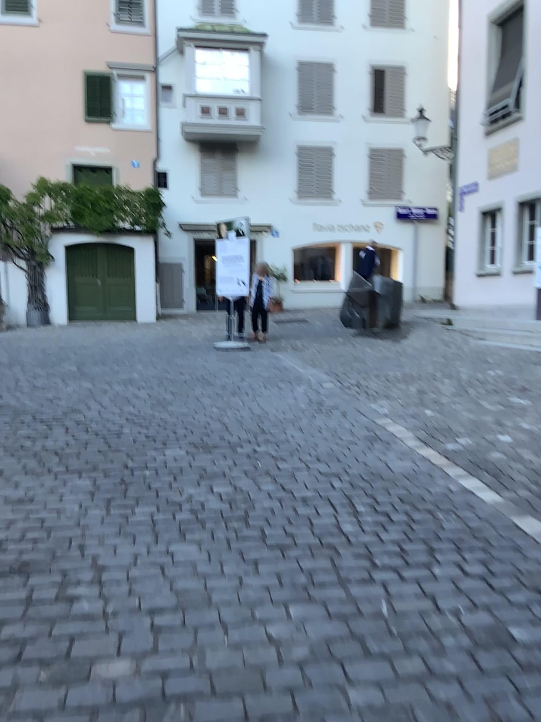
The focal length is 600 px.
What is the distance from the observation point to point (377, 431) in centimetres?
498

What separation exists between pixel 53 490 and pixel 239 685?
2073mm

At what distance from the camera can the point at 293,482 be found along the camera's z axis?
3.79 m

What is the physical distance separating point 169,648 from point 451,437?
10.8 ft

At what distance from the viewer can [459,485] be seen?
12.4 ft

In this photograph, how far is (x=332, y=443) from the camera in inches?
183

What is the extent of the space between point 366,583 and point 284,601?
0.39m

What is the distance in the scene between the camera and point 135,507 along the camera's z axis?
3.34 metres

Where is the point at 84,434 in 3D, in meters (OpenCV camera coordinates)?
(-1.48, 0.65, 4.80)

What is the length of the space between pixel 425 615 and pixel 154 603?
107 cm

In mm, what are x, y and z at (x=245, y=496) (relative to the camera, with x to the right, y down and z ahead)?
(-144, 848, 3539)

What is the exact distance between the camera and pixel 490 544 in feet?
9.80

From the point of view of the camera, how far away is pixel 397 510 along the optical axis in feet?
11.1

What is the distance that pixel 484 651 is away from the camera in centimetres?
214

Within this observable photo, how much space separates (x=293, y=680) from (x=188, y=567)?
858 millimetres

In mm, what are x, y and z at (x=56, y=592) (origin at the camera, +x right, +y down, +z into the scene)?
(-877, 984, 2459)

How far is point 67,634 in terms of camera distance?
7.15 feet
